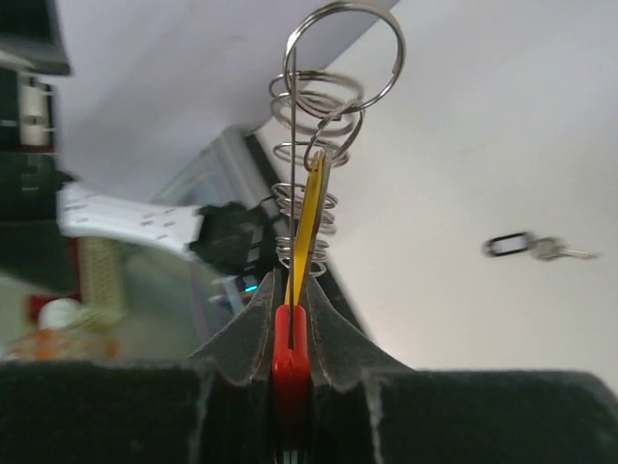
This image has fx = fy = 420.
> camera to the spot at 559,168 distance pls
Don't use digits.
Four hundred sixty-two millimetres.
> camera to the spot at 345,284 distance pls
Don't use digits.
Five hundred fifty-two millimetres.
> camera to the spot at 157,334 distance pls
Don't use digits.
Six hundred ninety-three millimetres.
> camera to the spot at 364,350 distance pls
Don't use digits.
Eighty millimetres.
> camera to the spot at 326,312 distance pls
Don't use digits.
One hundred three millimetres.
> camera to the spot at 557,364 distance pls
Don't use digits.
Four hundred five millimetres.
